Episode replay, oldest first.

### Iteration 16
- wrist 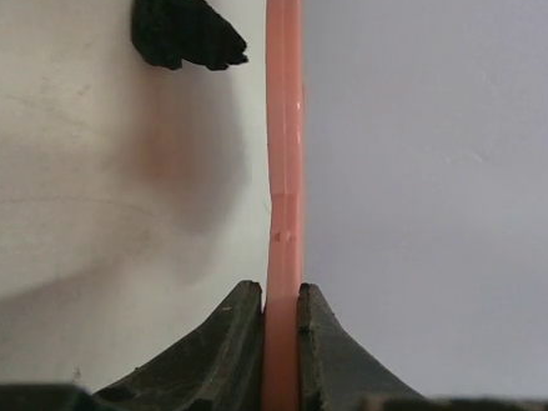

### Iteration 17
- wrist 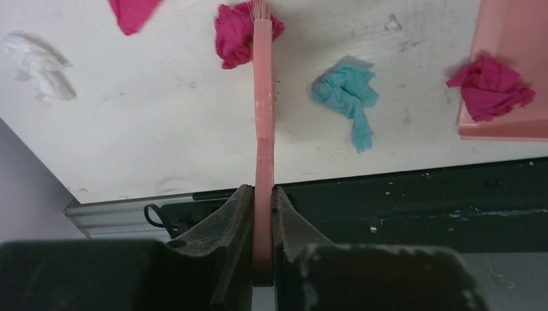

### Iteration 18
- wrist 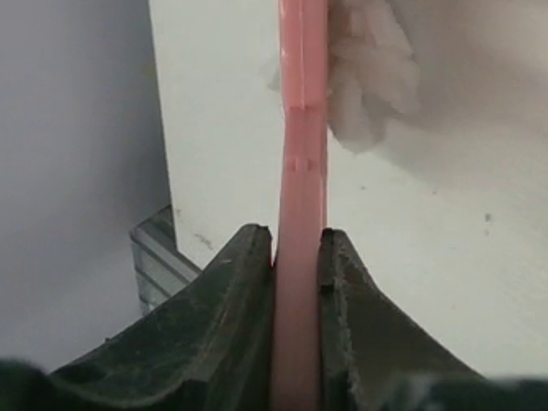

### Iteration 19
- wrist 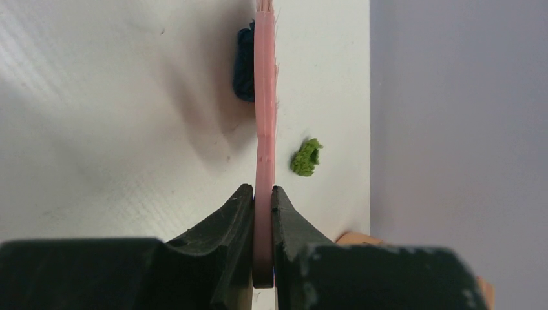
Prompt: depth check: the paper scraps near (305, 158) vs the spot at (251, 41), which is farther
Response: paper scraps near (305, 158)

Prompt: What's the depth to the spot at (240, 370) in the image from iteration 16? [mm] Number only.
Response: 91

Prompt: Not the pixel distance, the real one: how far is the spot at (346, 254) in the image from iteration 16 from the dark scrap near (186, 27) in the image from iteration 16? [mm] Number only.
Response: 258

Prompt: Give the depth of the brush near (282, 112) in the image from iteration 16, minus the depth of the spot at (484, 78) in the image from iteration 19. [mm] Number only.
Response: -229

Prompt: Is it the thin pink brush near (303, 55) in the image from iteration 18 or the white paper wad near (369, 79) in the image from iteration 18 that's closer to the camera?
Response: thin pink brush

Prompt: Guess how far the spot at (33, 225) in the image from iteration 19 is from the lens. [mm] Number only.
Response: 149

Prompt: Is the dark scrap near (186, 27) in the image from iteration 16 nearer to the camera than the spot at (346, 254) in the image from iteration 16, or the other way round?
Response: dark scrap near (186, 27) in the image from iteration 16

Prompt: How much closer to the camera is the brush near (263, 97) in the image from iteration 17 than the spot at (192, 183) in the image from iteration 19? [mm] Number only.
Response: 81

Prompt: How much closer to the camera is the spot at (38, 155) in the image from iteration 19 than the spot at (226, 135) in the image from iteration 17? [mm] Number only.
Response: 166

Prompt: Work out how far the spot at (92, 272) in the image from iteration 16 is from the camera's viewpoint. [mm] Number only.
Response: 176

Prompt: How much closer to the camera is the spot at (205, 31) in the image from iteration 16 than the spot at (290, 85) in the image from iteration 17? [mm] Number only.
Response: 45

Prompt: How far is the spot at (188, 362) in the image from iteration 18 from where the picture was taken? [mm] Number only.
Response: 80

